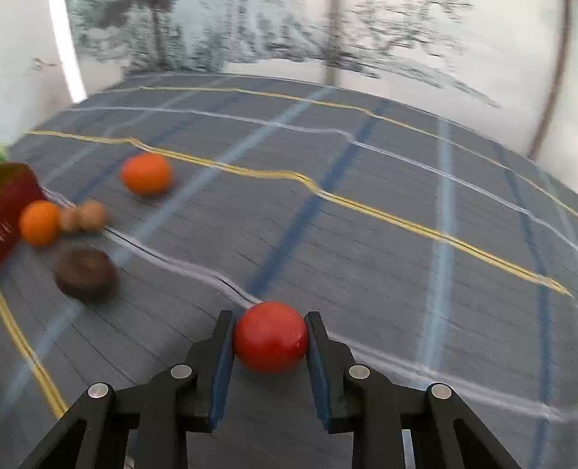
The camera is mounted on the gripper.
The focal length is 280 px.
### Does the point at (425, 226) sit beyond the 30 centimetres mark from the camera?
No

### Can you see whether the point at (225, 136) or the point at (449, 268) is farther from the camera?
The point at (225, 136)

### How far off is the point at (351, 63) from whoever took this picture in centimeters?
52.1 centimetres

### Which is closer to the camera if you compare the point at (315, 137) and the point at (181, 98)?
The point at (315, 137)

